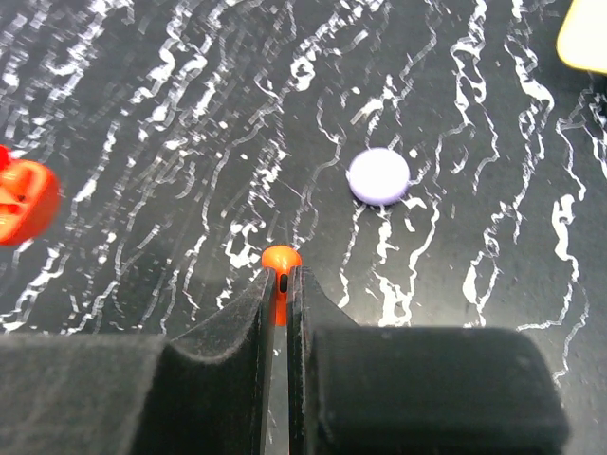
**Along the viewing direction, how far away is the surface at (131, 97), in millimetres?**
Estimated at 421 mm.

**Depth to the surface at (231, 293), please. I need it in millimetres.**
That's 306 mm.

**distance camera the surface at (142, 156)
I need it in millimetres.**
About 382 mm from the camera.

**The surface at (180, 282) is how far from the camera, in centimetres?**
I'd say 31.8 cm.

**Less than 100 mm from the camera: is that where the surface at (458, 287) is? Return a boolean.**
False

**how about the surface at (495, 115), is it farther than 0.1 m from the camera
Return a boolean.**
True

